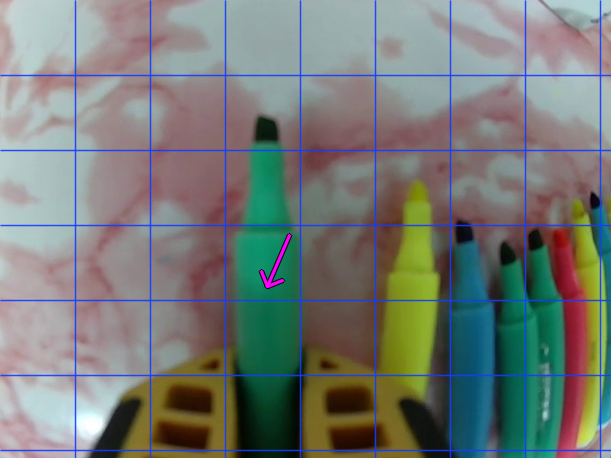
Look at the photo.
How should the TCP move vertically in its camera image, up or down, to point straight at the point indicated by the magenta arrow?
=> up
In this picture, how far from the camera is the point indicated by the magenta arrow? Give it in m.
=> 0.072 meters
